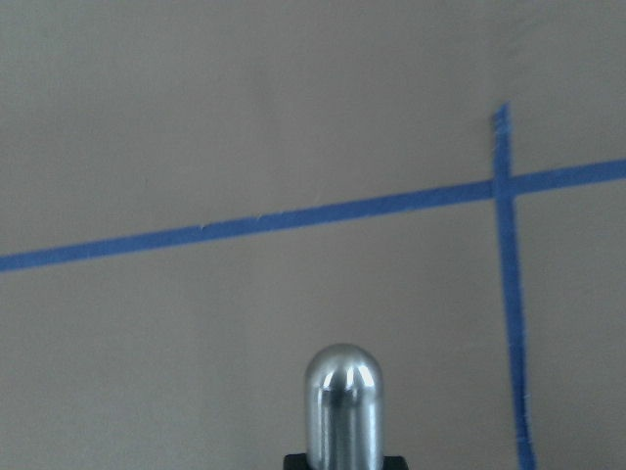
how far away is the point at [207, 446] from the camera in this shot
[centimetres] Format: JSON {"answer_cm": 28}
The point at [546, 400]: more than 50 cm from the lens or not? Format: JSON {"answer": false}
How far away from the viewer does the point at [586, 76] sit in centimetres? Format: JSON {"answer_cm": 23}
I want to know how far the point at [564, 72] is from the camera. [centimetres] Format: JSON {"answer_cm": 23}
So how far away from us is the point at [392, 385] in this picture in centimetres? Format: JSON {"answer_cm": 26}
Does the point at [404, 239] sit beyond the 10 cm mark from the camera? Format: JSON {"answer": true}
